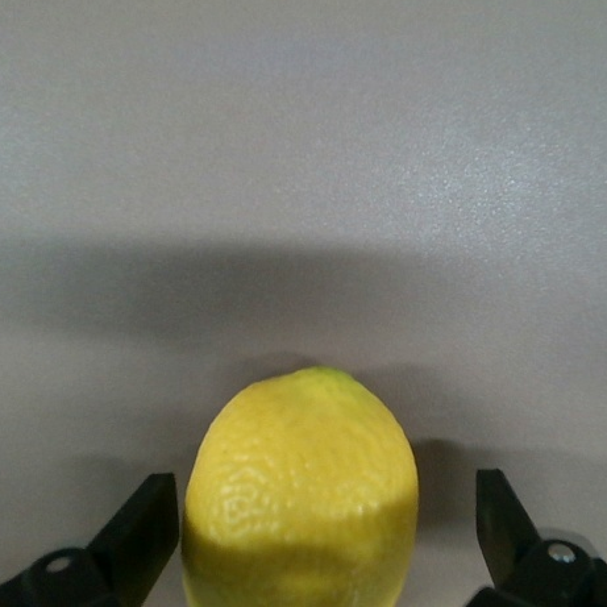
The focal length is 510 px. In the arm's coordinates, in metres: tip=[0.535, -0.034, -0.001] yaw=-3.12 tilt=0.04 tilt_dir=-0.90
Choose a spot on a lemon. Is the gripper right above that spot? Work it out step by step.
Lemon: pixel (300, 518)
Going straight down, the gripper lands at: (327, 478)
Gap right in the image ≈ -0.002 m
Gap up in the image ≈ 0.013 m (measured parallel to the ground, though from here the point appears below the landing spot)
Image right, in the arm's axes = (cos(yaw), sin(yaw)) = (cos(-3.12), sin(-3.12)) = (-1.000, -0.022)
Image up, in the arm's axes = (-sin(yaw), cos(yaw)) = (0.022, -1.000)
Move = gap right · image right + gap up · image up = -0.002 · (-1.000, -0.022) + 0.013 · (0.022, -1.000) = (0.002, -0.013) m
Goal = tip + move = (0.535, -0.034) + (0.002, -0.013) = (0.537, -0.047) m
Distance to move = √(0.002² + (-0.013)²) = 0.013 m
Lined up (within 0.02 m)? 0.013 < 0.02, so yes
